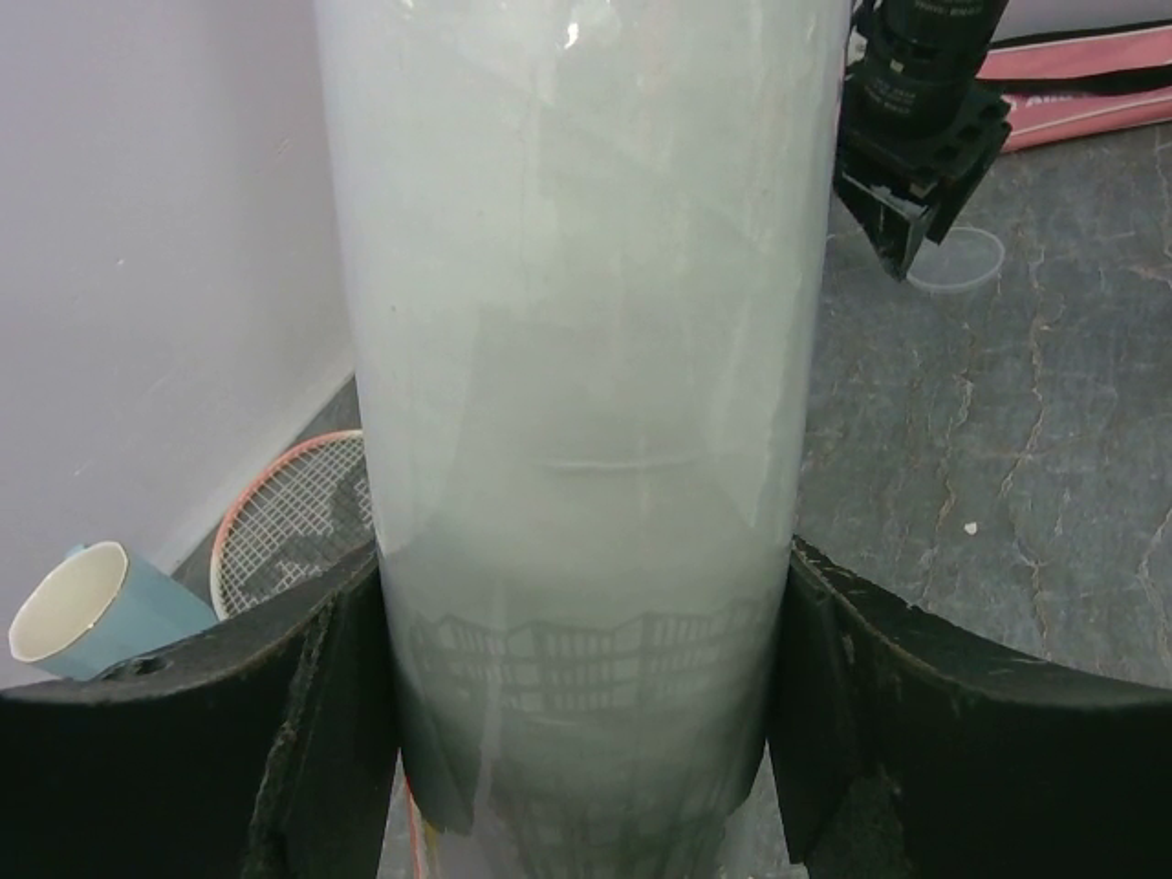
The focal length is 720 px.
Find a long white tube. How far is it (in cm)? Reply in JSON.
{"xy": [583, 187], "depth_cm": 7.3}
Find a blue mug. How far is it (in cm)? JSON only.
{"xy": [103, 608], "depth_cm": 42.2}
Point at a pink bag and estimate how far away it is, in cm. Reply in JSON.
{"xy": [1068, 86], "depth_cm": 57.5}
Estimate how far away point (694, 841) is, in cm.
11.0
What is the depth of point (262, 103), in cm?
60.4
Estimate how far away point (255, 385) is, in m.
0.657
